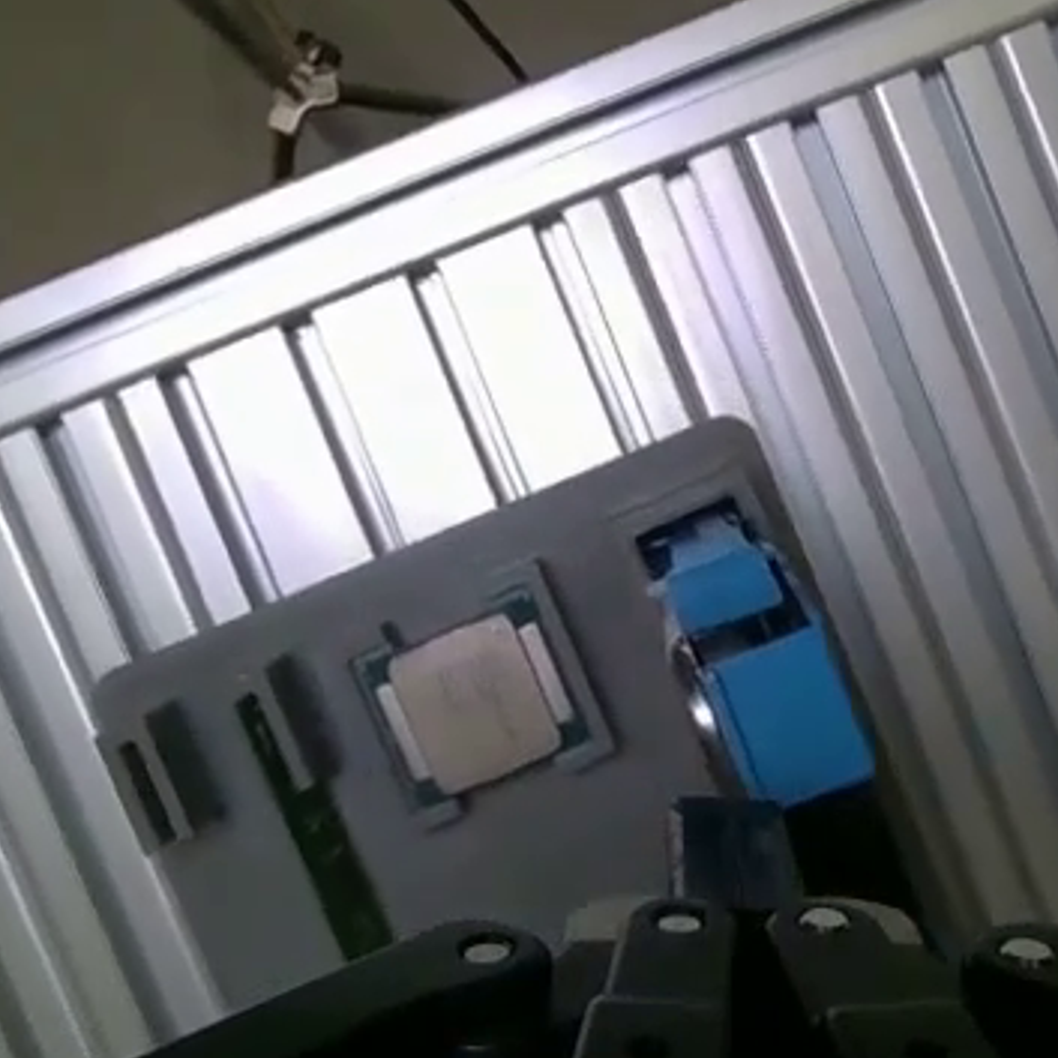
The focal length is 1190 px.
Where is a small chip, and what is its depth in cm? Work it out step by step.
Pixel: (472, 699)
Edge pixels: (439, 635), (496, 777)
Size in pixels = sqrt((496 - 439)^2 + (777 - 635)^2) = 153 px
Real size: about 4.2 cm
Distance from the camera = focal length * real size / size in pixels = 1190 * 4.2 / 153 = 32.7 cm
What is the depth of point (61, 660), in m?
0.35
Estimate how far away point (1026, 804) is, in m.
0.35
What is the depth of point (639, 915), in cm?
11.8
